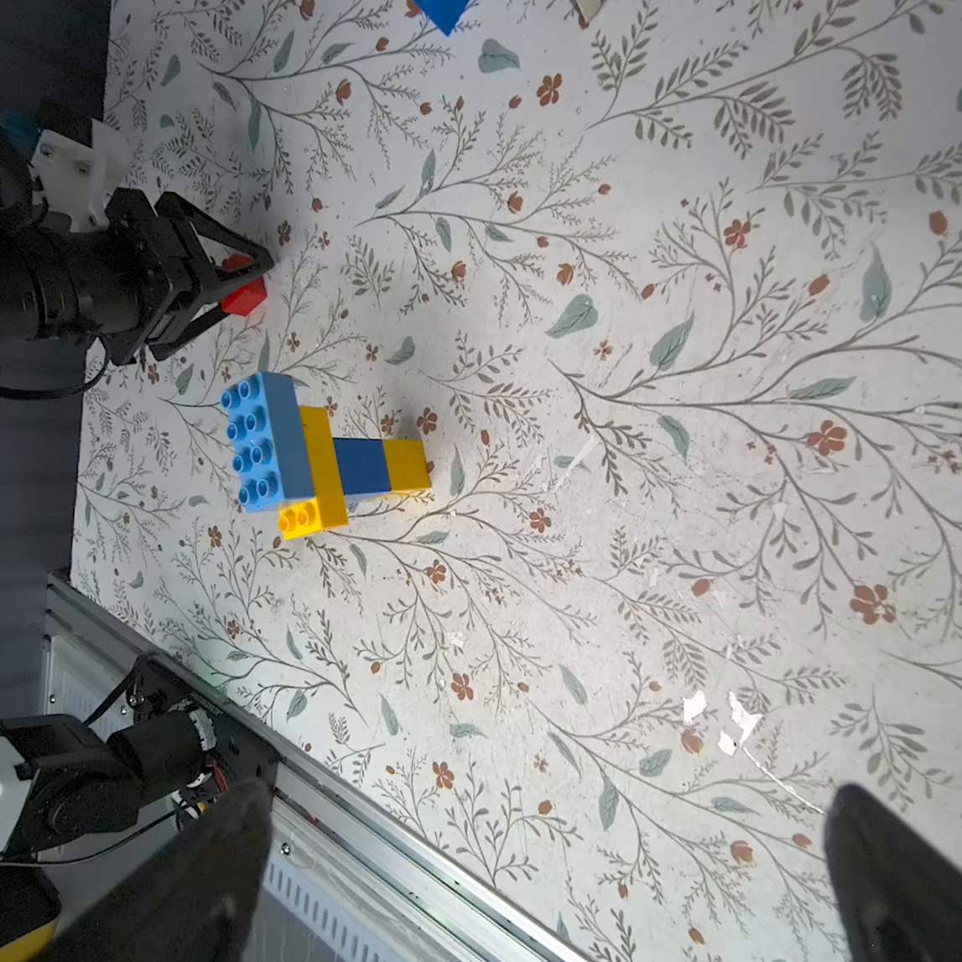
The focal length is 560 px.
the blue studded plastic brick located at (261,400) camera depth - 0.288 meters.
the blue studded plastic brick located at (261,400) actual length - 0.064 meters.
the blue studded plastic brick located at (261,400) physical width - 0.037 meters.
